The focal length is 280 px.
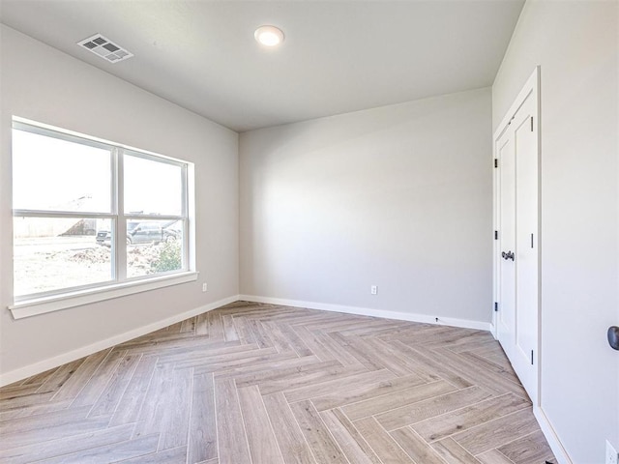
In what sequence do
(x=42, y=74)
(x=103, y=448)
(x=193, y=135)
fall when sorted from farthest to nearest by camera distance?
(x=193, y=135), (x=42, y=74), (x=103, y=448)

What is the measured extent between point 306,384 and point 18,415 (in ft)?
6.20

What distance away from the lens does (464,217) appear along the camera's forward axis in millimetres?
3324

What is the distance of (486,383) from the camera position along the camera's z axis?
7.10 ft

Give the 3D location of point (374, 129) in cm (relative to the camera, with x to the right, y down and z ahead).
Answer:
(87, -137, 377)

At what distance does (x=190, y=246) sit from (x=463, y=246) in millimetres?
3528

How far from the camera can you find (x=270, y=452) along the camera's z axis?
1.53 metres

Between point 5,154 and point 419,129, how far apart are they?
13.2 feet

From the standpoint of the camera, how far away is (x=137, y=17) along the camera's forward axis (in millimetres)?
2102

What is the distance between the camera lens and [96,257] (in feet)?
9.51

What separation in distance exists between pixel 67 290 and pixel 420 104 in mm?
4307

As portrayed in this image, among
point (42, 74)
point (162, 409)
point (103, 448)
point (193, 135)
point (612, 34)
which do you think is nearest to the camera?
point (612, 34)

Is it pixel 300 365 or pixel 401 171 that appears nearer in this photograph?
pixel 300 365

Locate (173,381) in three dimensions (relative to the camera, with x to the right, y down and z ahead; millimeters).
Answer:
(-1073, 1180, 2238)

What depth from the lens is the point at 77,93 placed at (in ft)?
8.59

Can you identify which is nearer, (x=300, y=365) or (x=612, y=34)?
(x=612, y=34)

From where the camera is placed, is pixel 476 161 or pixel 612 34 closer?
pixel 612 34

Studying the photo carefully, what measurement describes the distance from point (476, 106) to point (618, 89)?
8.39ft

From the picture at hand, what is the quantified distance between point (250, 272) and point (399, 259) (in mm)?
2362

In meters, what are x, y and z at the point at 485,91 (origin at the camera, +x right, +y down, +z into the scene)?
(2.00, -1.60, 3.22)

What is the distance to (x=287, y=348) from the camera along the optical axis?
9.36ft

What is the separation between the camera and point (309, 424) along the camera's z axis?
1.74 m

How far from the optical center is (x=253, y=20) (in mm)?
2148
